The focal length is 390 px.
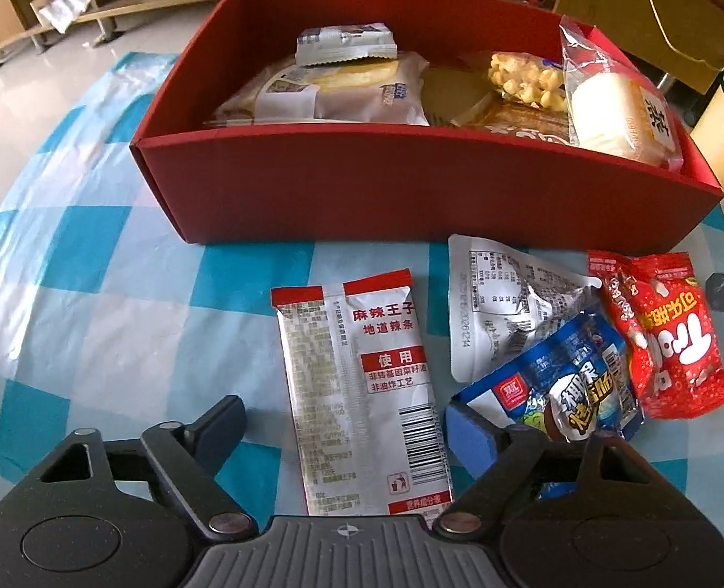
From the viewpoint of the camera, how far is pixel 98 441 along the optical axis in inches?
2.98

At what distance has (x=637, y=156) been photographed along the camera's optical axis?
0.141 metres

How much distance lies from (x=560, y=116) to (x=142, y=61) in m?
0.344

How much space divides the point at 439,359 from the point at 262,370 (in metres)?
0.074

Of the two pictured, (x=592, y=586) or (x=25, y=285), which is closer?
(x=592, y=586)

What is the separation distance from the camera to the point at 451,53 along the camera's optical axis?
0.252 m

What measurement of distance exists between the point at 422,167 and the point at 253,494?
142 millimetres

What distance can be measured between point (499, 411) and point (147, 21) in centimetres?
122.1

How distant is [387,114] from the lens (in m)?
0.151

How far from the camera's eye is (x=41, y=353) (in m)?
0.154

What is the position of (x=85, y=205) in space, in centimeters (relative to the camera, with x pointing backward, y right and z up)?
(-19.3, -16.8, 5.7)

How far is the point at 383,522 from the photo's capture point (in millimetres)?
59

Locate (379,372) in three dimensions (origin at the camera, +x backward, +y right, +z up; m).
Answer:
(-0.153, 0.007, -0.031)

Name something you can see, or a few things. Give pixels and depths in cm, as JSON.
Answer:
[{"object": "red packet", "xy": [673, 340], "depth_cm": 15.4}, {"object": "blue checked cloth", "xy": [86, 288], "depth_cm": 17.0}, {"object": "red box", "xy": [401, 173], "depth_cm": 14.3}, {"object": "blue packet", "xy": [574, 382], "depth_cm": 14.5}, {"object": "silver packet", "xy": [500, 304], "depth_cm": 16.2}, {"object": "white-and-red packet", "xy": [364, 393], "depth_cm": 14.9}]

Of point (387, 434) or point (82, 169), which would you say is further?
point (82, 169)

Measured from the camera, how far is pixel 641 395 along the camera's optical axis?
0.142 m

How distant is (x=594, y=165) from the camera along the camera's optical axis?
5.20 inches

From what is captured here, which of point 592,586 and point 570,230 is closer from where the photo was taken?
point 592,586
